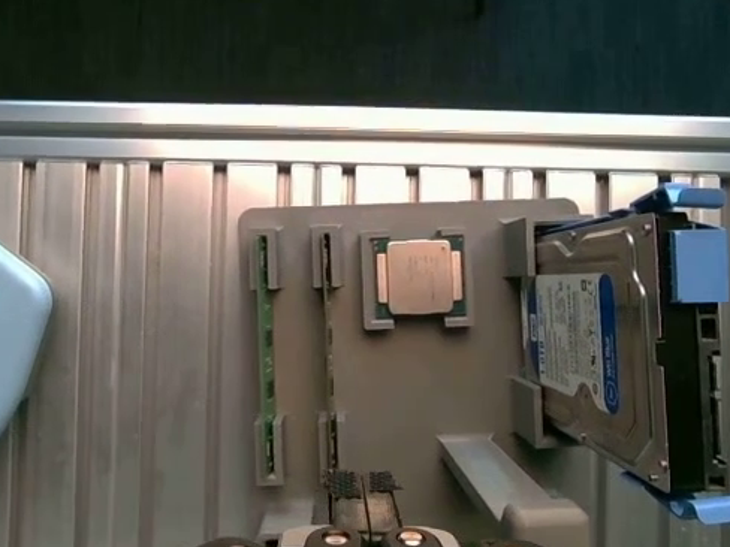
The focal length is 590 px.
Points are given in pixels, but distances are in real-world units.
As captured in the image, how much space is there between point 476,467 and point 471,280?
0.345 ft

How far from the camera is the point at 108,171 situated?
1.170 feet

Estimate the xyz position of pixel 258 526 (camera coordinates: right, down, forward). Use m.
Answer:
(-0.065, 0.153, 0.354)

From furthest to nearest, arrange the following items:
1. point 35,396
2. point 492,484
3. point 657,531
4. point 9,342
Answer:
point 657,531, point 35,396, point 9,342, point 492,484

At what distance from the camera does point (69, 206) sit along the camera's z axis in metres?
0.354

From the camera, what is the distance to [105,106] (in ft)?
1.167

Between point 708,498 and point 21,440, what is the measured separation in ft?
1.178

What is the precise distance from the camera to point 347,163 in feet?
1.205

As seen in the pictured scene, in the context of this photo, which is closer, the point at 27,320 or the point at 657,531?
the point at 27,320

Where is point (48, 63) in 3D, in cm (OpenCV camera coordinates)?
(-65.2, -43.4, 116.2)

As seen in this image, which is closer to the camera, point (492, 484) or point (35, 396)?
point (492, 484)

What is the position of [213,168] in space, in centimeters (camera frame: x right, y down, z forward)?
(-9.5, -6.6, 36.3)

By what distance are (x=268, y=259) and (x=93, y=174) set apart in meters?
0.131

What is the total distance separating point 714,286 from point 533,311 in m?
0.127

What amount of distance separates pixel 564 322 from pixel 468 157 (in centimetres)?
12.8

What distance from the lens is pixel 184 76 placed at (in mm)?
1183

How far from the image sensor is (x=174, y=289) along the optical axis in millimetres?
358

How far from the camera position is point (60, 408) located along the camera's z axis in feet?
1.154

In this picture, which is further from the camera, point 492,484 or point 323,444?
point 323,444

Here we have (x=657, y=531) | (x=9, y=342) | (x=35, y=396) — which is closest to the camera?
(x=9, y=342)

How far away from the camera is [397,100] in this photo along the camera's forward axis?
121.8cm

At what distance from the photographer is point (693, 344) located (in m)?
0.217

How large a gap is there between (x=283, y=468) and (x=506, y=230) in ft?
0.628
